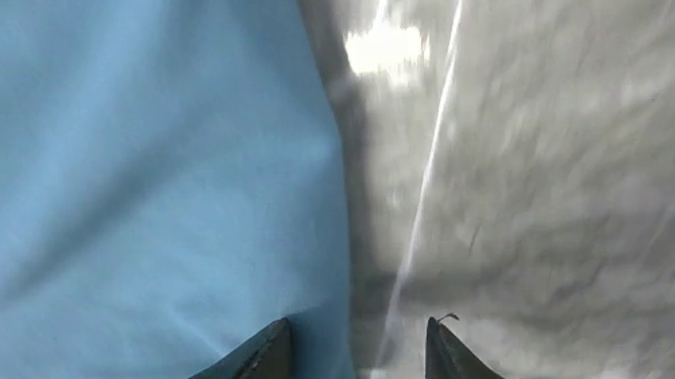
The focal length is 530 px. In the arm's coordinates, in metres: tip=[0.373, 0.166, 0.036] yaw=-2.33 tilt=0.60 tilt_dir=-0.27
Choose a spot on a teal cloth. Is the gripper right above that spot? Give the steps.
Teal cloth: at (141, 202)
Going straight down, the gripper lands at: (381, 302)
Gap right in the picture ≈ -0.066 m
Gap up in the picture ≈ 0.034 m
Picture right, in the arm's axes = (cos(yaw), sin(yaw)) = (cos(-2.33), sin(-2.33)) = (-0.688, -0.725)
Picture up, in the arm's axes = (-sin(yaw), cos(yaw)) = (0.725, -0.688)
Move = gap right * picture right + gap up * picture up = -0.066 * (-0.688, -0.725) + 0.034 * (0.725, -0.688) = (0.070, 0.024) m
Target = tip + move = (0.373, 0.166) + (0.070, 0.024) = (0.443, 0.190) m
Length of the move = sqrt(0.070^2 + 0.024^2) = 0.074 m
Lined up (within 0.02 m)? 0.074 >= 0.02, so no
